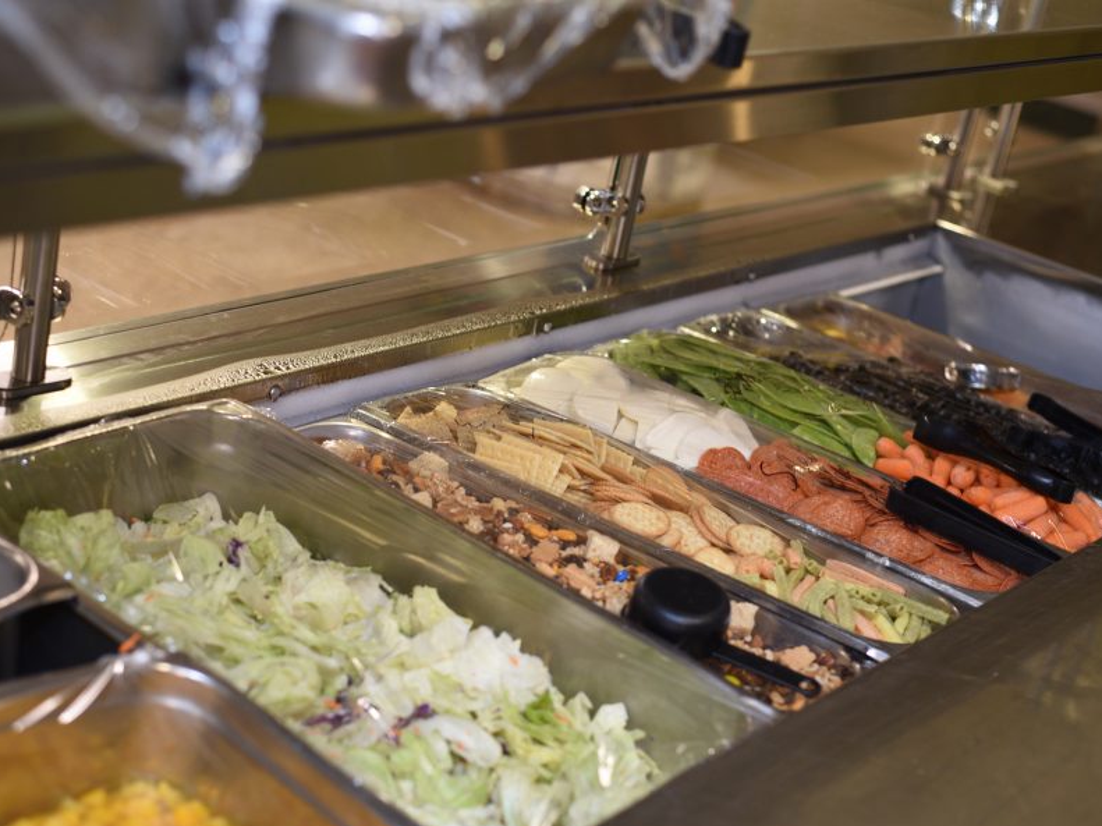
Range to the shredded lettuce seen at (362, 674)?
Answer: Roughly 1.44 metres.
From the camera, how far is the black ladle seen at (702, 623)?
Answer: Roughly 1.45 metres.
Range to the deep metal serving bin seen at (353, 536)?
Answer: Roughly 1.55 metres.
